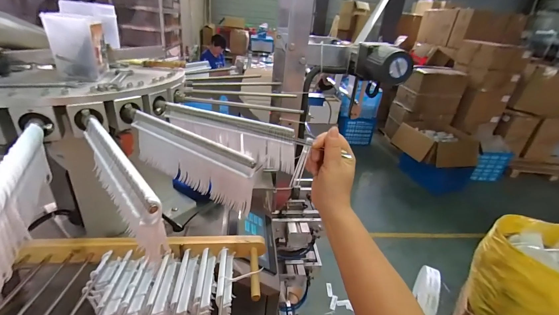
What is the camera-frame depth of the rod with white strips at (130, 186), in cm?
28.5
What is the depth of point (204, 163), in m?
0.338
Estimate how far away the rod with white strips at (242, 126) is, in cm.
41.4
